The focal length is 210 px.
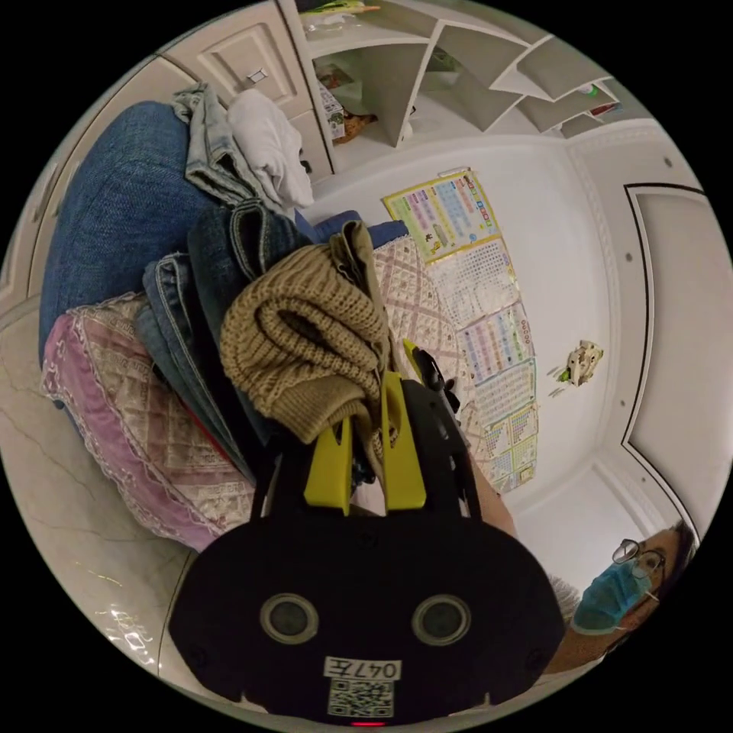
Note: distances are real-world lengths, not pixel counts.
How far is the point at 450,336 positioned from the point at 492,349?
142.3 cm

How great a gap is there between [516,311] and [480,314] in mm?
670

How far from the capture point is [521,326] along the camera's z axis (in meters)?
2.923

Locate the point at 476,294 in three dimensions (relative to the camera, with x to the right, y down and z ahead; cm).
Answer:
(155.5, -114.8, 277.0)

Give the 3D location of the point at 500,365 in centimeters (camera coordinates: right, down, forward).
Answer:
(219.1, -13.7, 318.6)

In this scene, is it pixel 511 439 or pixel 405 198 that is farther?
pixel 511 439

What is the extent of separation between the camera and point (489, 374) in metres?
3.253

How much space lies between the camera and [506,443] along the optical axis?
3890 millimetres

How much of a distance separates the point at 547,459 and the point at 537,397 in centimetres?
242.7

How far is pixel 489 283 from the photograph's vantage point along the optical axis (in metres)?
2.698

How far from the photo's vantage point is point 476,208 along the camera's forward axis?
7.472 ft

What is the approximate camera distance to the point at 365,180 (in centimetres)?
219.8

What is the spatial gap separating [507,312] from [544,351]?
46.26 inches

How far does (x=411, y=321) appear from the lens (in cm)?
197.3

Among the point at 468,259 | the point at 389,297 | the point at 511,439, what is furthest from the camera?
the point at 511,439

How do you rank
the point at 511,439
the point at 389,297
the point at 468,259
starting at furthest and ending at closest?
the point at 511,439, the point at 468,259, the point at 389,297

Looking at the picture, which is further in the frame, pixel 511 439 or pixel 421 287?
pixel 511 439

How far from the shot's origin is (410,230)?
246.5cm

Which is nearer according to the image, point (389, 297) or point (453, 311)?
point (389, 297)

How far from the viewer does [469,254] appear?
2.557 meters

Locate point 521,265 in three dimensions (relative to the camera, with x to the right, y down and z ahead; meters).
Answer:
(2.327, -1.652, 2.545)

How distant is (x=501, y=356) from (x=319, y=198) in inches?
142.38

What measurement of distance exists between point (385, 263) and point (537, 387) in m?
3.687
